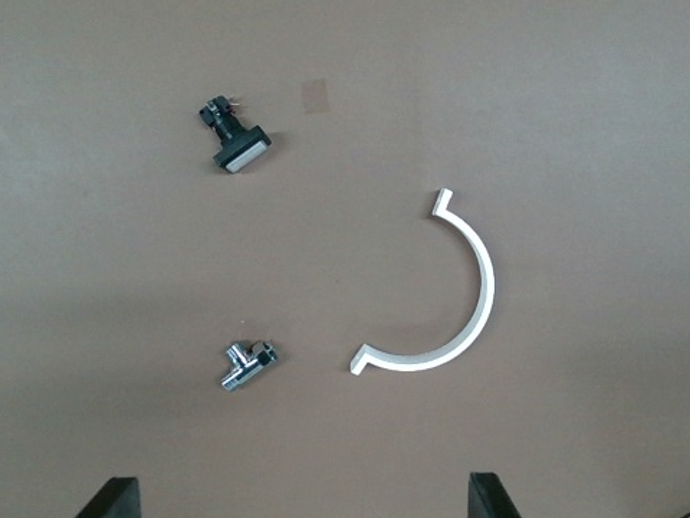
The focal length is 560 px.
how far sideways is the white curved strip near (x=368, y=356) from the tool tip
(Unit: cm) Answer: Right by 3.5 cm
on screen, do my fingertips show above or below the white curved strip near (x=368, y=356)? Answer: Below
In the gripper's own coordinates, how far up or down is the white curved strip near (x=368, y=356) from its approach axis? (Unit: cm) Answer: Down by 4.5 cm
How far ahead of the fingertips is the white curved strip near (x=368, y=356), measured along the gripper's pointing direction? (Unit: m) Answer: About 0.363 m
